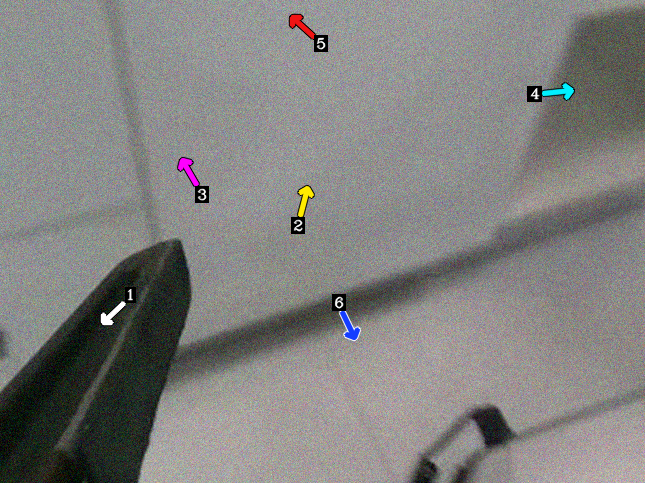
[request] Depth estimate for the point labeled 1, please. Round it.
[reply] 0.11 m.
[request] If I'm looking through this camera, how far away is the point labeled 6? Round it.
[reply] 0.86 m.
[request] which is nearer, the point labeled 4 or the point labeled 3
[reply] The point labeled 3.
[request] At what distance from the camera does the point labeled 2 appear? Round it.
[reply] 0.63 m.
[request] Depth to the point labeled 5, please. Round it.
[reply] 0.50 m.
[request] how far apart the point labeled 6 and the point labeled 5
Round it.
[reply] 0.45 m.
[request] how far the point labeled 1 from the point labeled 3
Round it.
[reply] 0.45 m.
